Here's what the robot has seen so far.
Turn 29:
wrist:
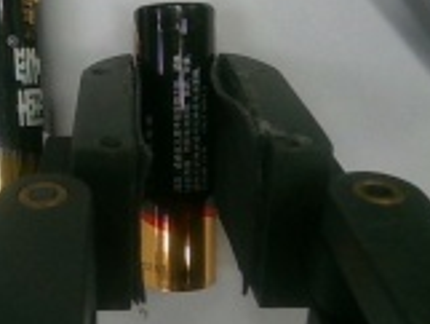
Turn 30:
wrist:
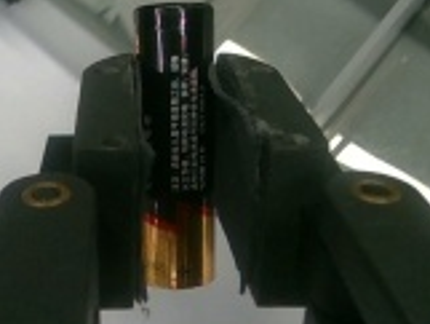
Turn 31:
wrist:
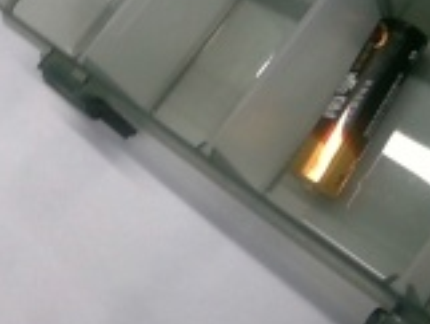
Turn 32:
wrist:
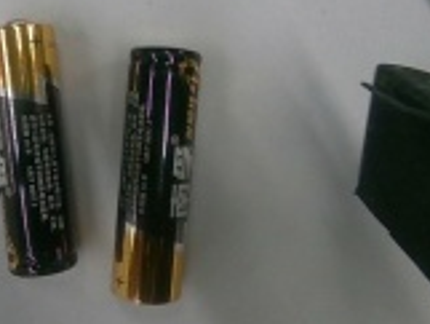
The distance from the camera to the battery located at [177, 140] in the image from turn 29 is 93 millimeters.
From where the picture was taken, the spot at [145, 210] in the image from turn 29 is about 96 millimeters away.
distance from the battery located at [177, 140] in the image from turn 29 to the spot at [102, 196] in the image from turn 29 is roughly 21 millimeters
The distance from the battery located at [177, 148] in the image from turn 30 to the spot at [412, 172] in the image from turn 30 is 81 millimeters.
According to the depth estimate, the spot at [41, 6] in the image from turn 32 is 118 millimeters from the camera.
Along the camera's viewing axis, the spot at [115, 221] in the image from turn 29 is 77 millimeters out.
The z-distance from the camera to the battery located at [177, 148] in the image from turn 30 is 101 millimeters.
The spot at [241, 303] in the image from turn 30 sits 156 millimeters from the camera.
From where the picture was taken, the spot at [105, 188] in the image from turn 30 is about 77 millimeters away.
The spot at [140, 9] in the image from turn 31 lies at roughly 161 millimeters from the camera.
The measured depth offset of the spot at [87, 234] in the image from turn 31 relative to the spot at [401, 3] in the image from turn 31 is 31 millimeters.
